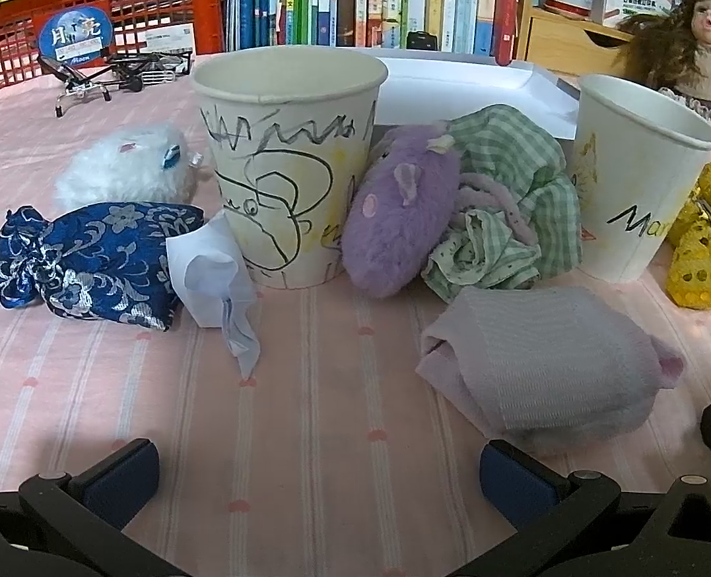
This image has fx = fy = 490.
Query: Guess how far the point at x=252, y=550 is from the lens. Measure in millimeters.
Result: About 124mm.
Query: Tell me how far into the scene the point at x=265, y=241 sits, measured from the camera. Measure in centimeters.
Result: Depth: 20cm.
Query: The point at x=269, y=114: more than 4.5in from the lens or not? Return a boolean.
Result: True
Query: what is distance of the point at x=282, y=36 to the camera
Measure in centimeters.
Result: Looks like 55cm.
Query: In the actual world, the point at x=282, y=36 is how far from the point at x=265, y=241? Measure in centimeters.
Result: Just about 46cm.
